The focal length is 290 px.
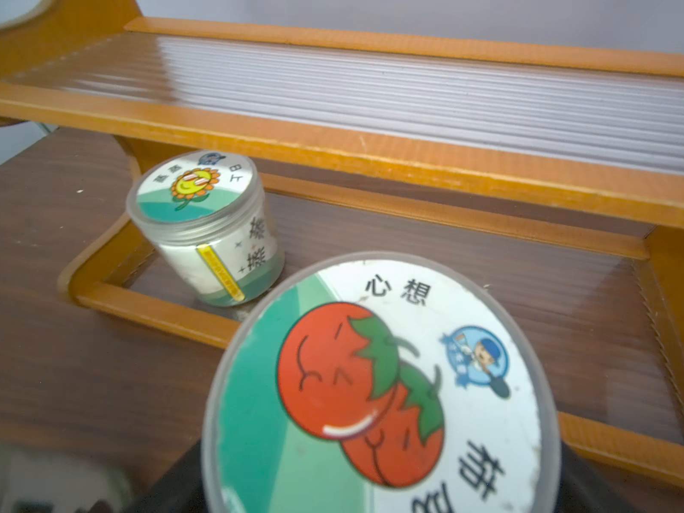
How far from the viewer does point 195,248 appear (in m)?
0.20

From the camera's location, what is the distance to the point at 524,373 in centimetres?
6.9

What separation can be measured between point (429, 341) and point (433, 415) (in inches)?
0.64

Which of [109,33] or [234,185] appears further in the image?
[109,33]

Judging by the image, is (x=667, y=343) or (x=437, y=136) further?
(x=667, y=343)

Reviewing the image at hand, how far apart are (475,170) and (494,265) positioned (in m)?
0.19

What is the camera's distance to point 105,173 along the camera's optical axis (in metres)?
0.41

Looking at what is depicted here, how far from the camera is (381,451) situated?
0.205 ft

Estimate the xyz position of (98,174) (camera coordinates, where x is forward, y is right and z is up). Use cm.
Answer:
(40.8, -31.9, 10.1)

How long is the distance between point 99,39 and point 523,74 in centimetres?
31.4

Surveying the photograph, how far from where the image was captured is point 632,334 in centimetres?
21.3

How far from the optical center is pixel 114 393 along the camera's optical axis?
227mm

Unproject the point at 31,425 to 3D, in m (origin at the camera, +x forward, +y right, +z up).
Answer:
(0.220, -0.216, -0.110)

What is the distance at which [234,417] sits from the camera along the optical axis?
69 millimetres

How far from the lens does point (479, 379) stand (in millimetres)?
68

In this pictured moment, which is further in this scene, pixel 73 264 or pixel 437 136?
pixel 73 264

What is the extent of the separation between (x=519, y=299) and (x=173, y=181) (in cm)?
28.5

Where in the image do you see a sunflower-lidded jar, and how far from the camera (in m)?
(205, 231), 0.193 m
